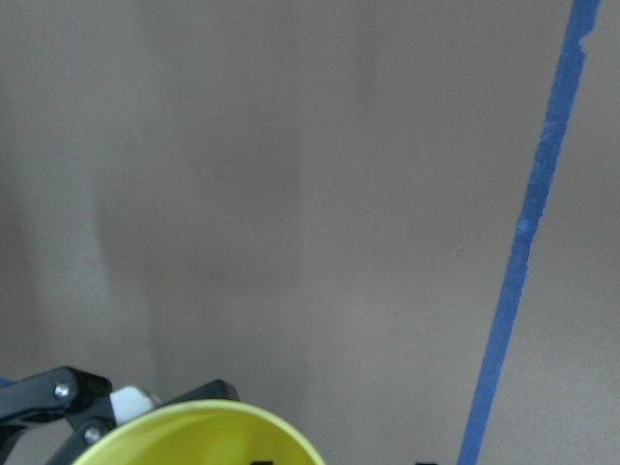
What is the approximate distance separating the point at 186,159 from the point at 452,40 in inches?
5.94

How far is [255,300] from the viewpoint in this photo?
0.294 m

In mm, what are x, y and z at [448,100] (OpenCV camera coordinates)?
(62, -60, 221)

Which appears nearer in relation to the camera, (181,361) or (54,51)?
(54,51)

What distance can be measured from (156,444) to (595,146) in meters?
0.212

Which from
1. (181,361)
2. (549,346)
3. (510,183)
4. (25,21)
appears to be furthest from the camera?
(181,361)

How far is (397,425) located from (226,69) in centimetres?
22.4

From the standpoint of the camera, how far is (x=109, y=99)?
10.84 inches

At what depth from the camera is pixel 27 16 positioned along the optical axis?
273 mm

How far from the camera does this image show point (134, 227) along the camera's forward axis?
30.3 cm

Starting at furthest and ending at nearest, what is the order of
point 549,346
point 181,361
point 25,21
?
point 181,361, point 25,21, point 549,346

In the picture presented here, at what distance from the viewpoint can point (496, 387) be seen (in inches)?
10.45

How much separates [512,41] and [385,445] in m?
0.235

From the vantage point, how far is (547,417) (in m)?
0.262

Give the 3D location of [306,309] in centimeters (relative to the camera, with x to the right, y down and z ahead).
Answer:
(-0.2, 4.5, 28.5)

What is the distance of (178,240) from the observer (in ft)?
0.972

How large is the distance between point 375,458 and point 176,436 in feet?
0.553

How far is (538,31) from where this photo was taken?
20.1 centimetres

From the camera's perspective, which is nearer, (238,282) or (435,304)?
(435,304)

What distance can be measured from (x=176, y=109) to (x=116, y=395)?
0.151 meters

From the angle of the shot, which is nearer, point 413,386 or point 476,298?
point 476,298

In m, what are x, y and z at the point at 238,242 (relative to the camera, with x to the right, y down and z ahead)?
(-0.041, 0.005, 0.283)

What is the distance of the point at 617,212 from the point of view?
216 millimetres
